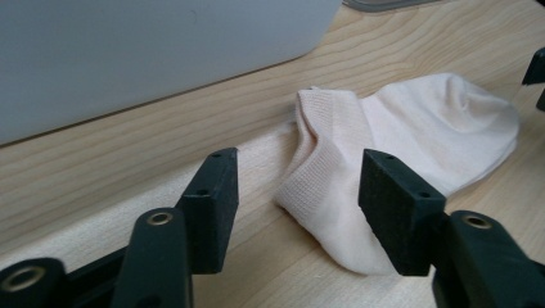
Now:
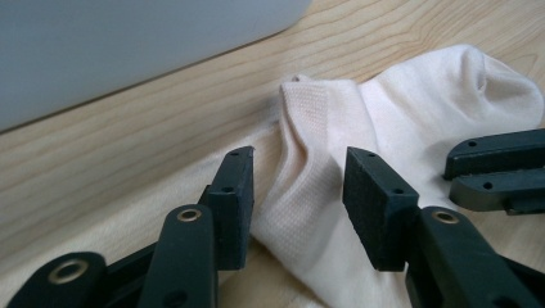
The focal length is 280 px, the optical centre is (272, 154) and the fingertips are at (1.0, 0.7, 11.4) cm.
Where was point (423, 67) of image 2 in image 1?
[414, 87]
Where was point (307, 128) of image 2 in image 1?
[318, 123]
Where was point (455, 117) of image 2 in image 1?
[443, 126]
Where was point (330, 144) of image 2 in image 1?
[335, 137]
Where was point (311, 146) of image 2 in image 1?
[321, 134]
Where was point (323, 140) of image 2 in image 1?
[329, 134]
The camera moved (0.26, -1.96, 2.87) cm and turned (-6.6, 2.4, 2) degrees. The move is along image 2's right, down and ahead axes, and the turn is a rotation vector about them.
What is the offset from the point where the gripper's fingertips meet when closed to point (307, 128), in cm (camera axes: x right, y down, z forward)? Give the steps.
In image 1: (318, 123)
Lens distortion: small
With the camera's turn undone = (318, 123) rotated by (6.6, -2.4, -2) degrees = (305, 89)
Parallax in y = 89 − 128 = -39 px
Pixels from centre = 89 − 154 = -65 px
Depth = (focal length × move down − pixels from centre × move ahead) ÷ parallax = (280 × (-1.96) − (-65) × 2.87) ÷ (-39) = (-548.8 − (-186.55)) ÷ (-39) = -362.25 ÷ (-39) = 9.3 cm
Right of the camera = (x − centre x) × depth ÷ focal length = (307 − 272) × 9.3 ÷ 280 = 1.2 cm
Down from the camera = (y − centre y) × depth ÷ focal length = (128 − 154) × 9.3 ÷ 280 = -0.9 cm
From the fingertips = (right, down, depth) − fingertips = (1.2, -0.9, 9.3) − (1.0, 0.7, 11.4) = (0.2, -1.6, -2.1) cm
If I closed now, would that point be between the fingertips? no
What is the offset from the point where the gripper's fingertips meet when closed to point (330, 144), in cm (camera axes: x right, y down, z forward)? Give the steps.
In image 1: (335, 137)
Lens distortion: small
With the camera's turn undone = (335, 137) rotated by (6.6, -2.4, -2) degrees = (322, 103)
Parallax in y = 103 − 144 = -41 px
Pixels from centre = 103 − 154 = -51 px
Depth = (focal length × move down − pixels from centre × move ahead) ÷ parallax = (280 × (-1.96) − (-51) × 2.87) ÷ (-41) = (-548.8 − (-146.37)) ÷ (-41) = -402.43 ÷ (-41) = 9.8 cm
Right of the camera = (x − centre x) × depth ÷ focal length = (330 − 272) × 9.8 ÷ 280 = 2.0 cm
Down from the camera = (y − centre y) × depth ÷ focal length = (144 − 154) × 9.8 ÷ 280 = -0.3 cm
From the fingertips = (right, down, depth) − fingertips = (2.0, -0.3, 9.8) − (1.0, 0.7, 11.4) = (1.0, -1.0, -1.6) cm
If I closed now, would that point be between the fingertips? maybe
